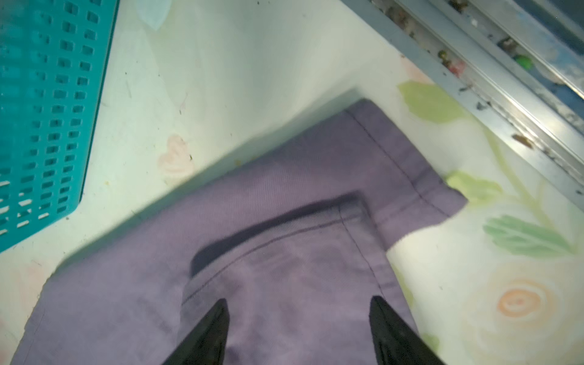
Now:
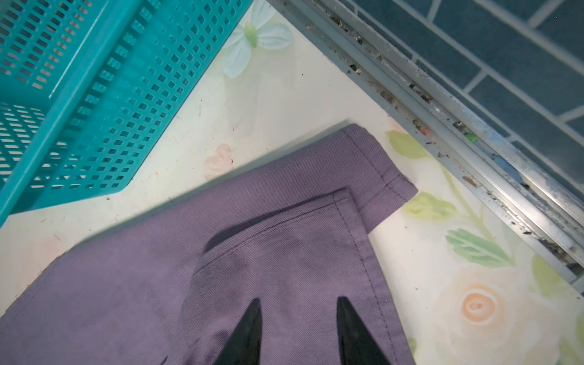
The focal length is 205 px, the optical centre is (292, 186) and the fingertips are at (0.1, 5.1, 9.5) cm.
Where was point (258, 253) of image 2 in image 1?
[252, 274]
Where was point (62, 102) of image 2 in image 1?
out of view
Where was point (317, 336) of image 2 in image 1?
[328, 348]
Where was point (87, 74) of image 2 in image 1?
out of view
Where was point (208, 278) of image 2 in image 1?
[198, 309]
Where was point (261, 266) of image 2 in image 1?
[258, 287]
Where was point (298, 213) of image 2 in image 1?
[295, 229]
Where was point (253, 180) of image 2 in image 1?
[230, 190]
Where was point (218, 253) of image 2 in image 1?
[205, 278]
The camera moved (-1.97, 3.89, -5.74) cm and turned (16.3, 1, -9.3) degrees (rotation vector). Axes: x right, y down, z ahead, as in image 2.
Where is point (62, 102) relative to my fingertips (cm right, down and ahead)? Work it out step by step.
Match in image 1: out of view, so can't triangulate
Depth by eye ~ 14.4 cm
Right of the camera ~ -16.3 cm
Down from the camera ~ -5.5 cm
From the fingertips = (right, down, depth) - fingertips = (-16.3, -5.5, 14.4) - (0.1, 5.1, 9.5) = (-16.4, -10.6, 4.9) cm
Between the fingers? no
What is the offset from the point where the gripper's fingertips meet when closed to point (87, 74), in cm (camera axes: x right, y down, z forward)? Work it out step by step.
Match in image 1: out of view, so can't triangulate
Depth by eye ~ 14.2 cm
Right of the camera ~ -14.3 cm
Down from the camera ~ -7.3 cm
From the fingertips = (right, down, depth) - fingertips = (-14.3, -7.3, 14.2) - (0.1, 5.1, 9.5) = (-14.4, -12.4, 4.7) cm
Between the fingers? no
